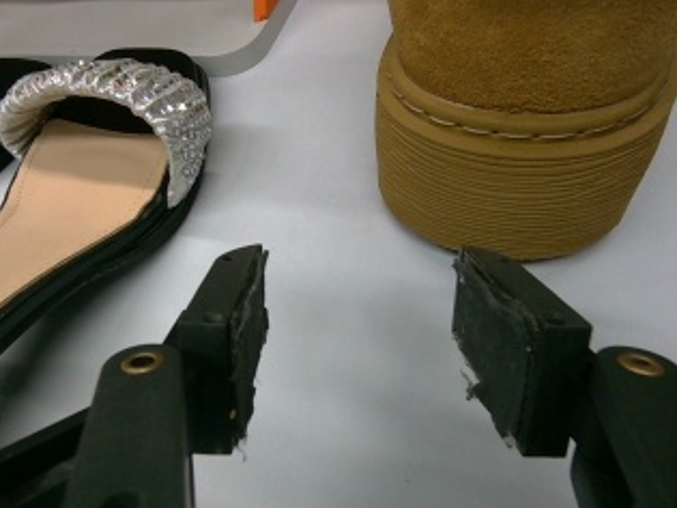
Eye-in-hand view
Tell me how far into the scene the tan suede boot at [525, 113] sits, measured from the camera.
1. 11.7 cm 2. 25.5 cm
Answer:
1
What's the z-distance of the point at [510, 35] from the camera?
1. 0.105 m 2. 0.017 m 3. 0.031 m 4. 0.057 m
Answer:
1
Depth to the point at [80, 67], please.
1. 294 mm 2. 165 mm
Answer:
2
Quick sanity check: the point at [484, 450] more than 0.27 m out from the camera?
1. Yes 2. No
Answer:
2
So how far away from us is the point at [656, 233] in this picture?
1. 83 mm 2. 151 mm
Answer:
2
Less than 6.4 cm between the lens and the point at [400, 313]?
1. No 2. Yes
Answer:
1
